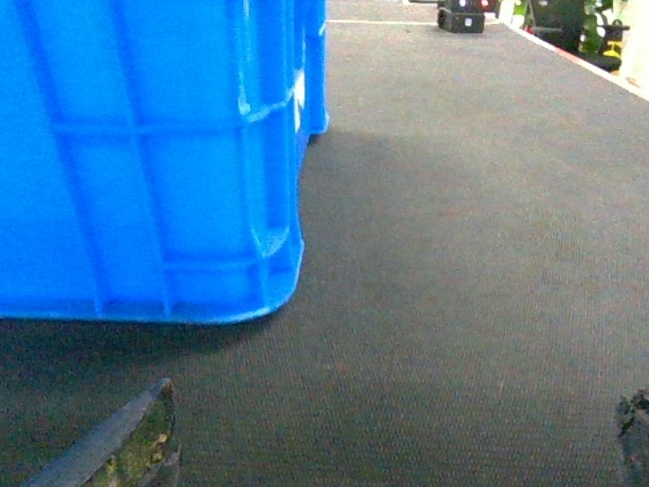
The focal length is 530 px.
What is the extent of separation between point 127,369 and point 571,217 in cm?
28.5

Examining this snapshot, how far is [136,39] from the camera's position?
0.18m

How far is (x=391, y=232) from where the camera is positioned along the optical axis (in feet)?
1.06

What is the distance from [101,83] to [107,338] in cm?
10.8

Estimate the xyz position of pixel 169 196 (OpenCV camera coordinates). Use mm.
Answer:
(-60, -18, 210)

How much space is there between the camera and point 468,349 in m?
0.23

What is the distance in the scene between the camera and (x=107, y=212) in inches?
8.40

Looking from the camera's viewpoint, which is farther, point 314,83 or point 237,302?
point 314,83

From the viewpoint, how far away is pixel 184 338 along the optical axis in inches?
9.24

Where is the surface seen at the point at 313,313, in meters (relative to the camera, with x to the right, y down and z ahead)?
(-0.005, 0.033, 0.250)

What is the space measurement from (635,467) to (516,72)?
832 millimetres

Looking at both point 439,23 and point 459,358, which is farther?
point 439,23

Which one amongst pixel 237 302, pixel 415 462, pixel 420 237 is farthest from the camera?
pixel 420 237

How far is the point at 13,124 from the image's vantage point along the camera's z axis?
19.6 centimetres

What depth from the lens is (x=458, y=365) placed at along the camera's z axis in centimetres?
22.0

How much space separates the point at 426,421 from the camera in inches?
7.82

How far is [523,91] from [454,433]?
627 millimetres

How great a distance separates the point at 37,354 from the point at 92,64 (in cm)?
12.1

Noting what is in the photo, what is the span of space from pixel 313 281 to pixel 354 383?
0.07 metres

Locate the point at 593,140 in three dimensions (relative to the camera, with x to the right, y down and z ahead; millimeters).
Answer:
(262, -100, 511)

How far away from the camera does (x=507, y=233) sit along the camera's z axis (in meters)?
0.33

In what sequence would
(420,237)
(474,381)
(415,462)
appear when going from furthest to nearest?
(420,237) > (474,381) > (415,462)

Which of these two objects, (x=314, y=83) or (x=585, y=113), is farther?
(x=585, y=113)
